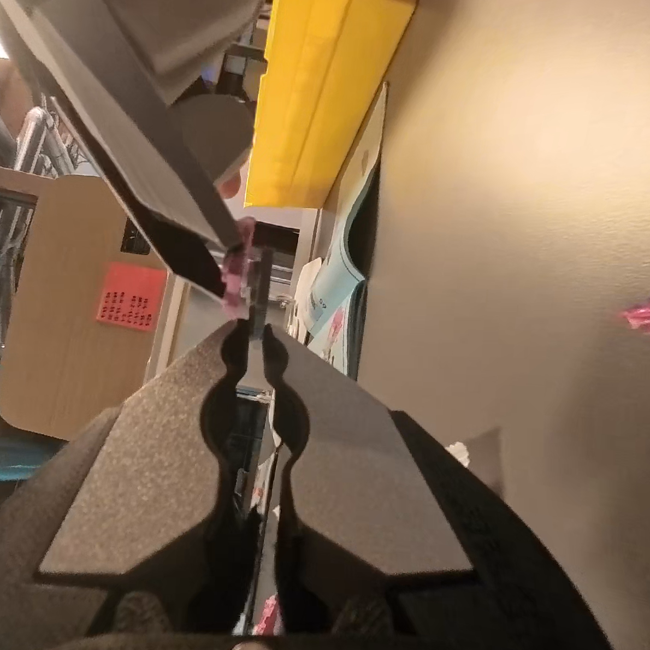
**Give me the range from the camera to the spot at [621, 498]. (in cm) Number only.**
10.2

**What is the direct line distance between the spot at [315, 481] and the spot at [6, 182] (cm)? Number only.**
358.0

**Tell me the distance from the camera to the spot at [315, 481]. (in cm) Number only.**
7.7

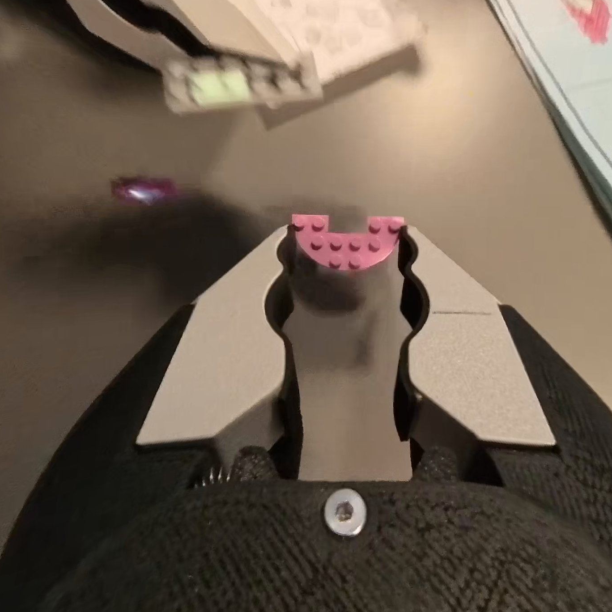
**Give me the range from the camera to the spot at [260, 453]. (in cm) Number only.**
6.6

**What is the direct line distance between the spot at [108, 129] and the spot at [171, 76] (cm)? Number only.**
9.4

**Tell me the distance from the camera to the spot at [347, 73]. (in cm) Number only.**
17.5

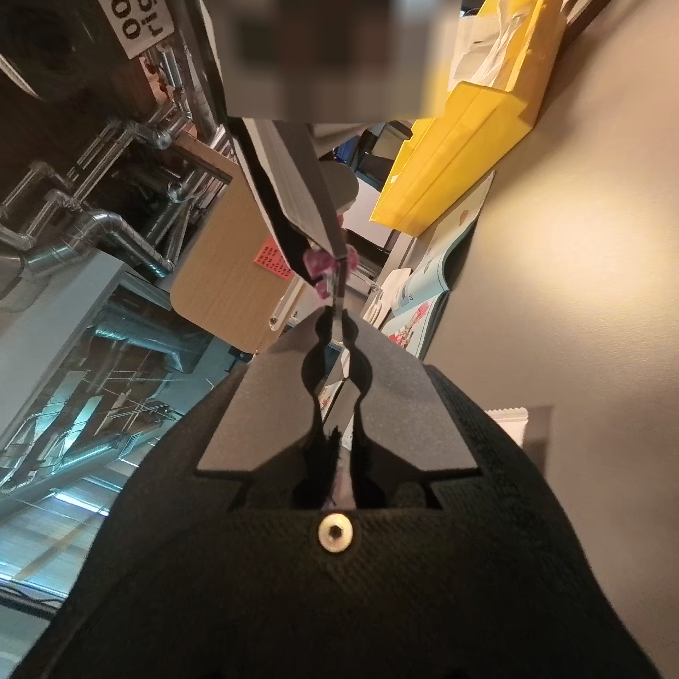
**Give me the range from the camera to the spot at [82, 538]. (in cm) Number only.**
383.3

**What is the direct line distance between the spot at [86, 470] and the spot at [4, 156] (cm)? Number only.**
485.2

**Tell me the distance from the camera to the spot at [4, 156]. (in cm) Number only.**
214.9

